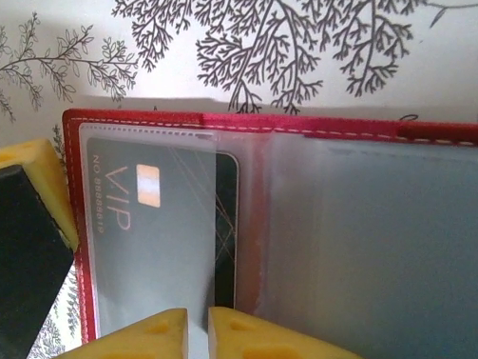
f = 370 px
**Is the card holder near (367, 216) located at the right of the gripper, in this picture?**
Yep.

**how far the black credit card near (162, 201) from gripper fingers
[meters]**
0.032 m.

